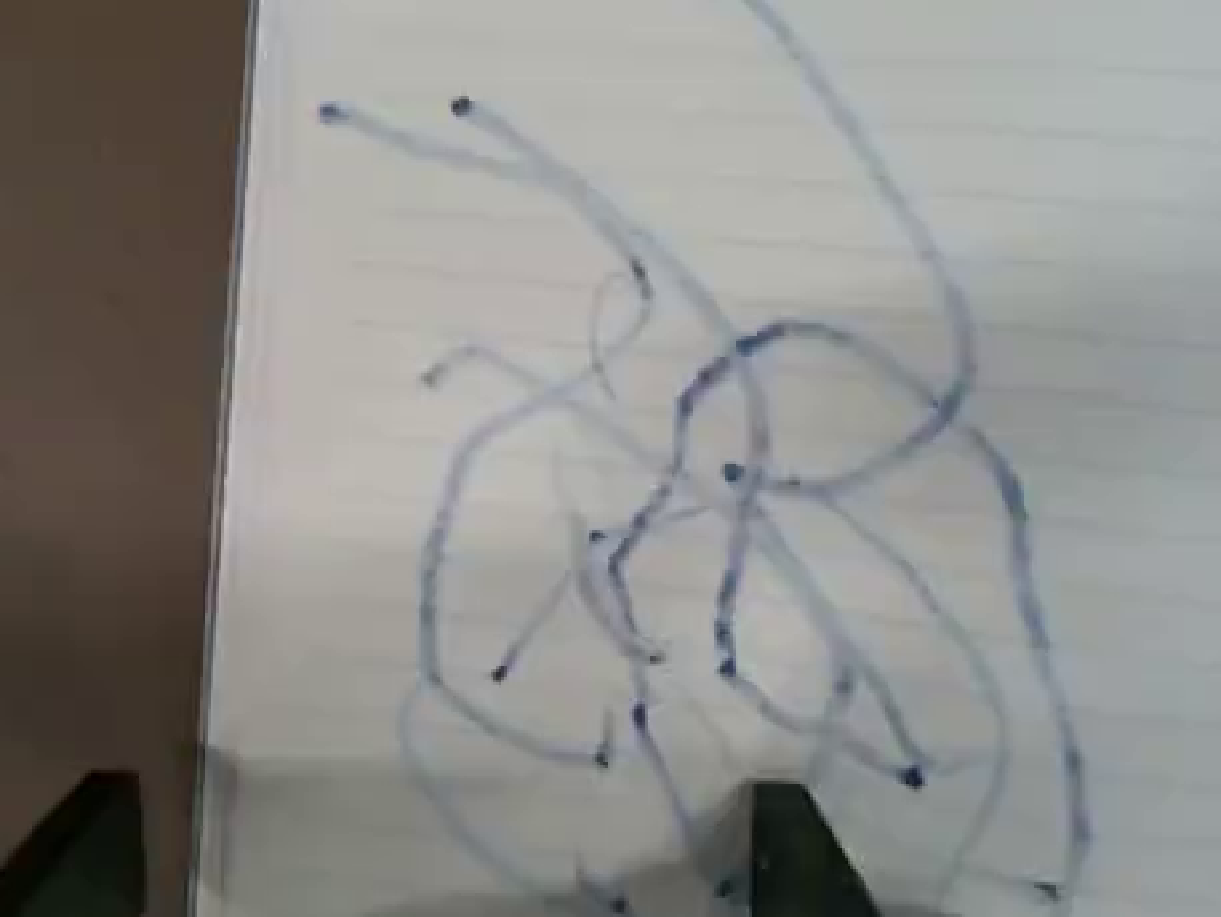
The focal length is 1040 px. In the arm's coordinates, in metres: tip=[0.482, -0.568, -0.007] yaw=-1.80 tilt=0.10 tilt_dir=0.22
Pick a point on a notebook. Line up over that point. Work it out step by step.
Notebook: pixel (787, 355)
Spot straight below the gripper: (451, 792)
Offset right in the picture ≈ 0.047 m
Offset up in the picture ≈ 0.064 m
Picture right, in the arm's axes = (cos(yaw), sin(yaw)) = (cos(-1.80), sin(-1.80)) = (-0.227, -0.974)
Picture up, in the arm's axes = (-sin(yaw), cos(yaw)) = (0.974, -0.227)
Move = offset right * picture right + offset up * picture up = 0.047 * (-0.227, -0.974) + 0.064 * (0.974, -0.227) = (0.052, -0.060) m
New position = tip + move = (0.482, -0.568) + (0.052, -0.060) = (0.534, -0.628) m
Distance to move = sqrt(0.052^2 + (-0.060)^2) = 0.079 m
Lined up already (within 0.02 m)? 0.079 >= 0.02, so no
